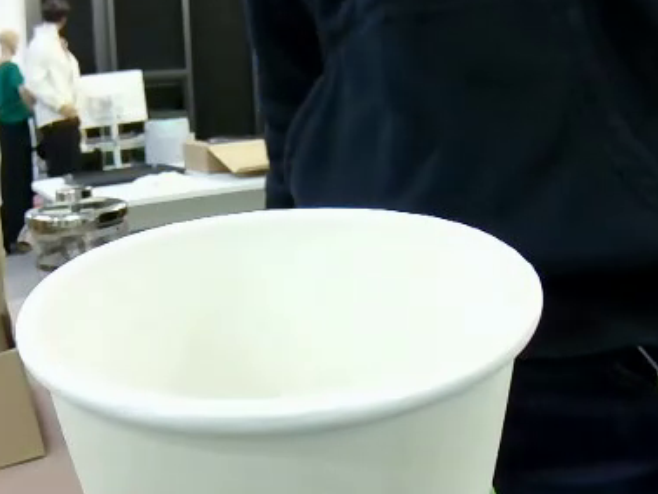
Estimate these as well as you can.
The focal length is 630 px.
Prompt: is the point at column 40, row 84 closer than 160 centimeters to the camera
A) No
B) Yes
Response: A

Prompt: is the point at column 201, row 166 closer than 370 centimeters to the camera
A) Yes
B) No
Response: A

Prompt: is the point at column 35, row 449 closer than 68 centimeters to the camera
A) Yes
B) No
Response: A

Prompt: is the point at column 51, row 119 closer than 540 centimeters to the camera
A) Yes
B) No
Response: A

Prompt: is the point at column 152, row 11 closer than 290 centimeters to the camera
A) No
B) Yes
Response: A

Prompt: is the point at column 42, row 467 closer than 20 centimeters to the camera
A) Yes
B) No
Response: B

